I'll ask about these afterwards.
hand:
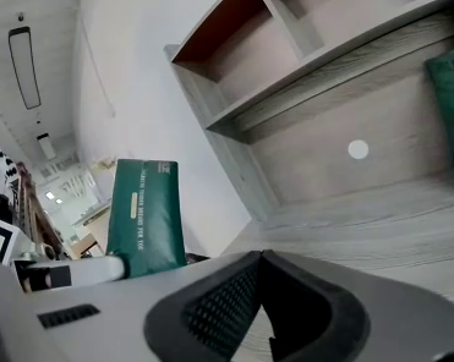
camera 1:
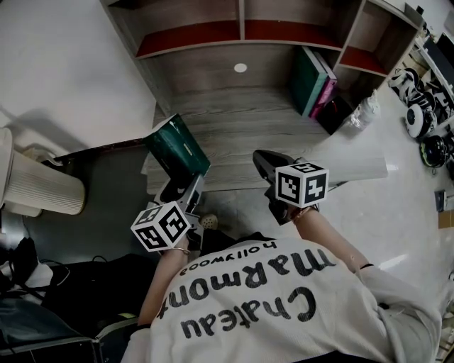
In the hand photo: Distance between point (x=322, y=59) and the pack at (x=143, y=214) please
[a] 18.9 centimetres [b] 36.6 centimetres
b

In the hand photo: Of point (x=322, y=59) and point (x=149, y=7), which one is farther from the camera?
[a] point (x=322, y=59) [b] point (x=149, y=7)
b

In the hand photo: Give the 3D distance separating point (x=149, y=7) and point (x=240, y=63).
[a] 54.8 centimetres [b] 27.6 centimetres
a

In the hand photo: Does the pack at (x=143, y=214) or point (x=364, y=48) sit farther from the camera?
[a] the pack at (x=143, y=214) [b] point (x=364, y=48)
b

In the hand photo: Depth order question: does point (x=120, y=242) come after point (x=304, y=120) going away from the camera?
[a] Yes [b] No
b

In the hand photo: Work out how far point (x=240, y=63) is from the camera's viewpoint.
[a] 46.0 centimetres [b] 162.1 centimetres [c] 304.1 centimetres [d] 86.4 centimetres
a

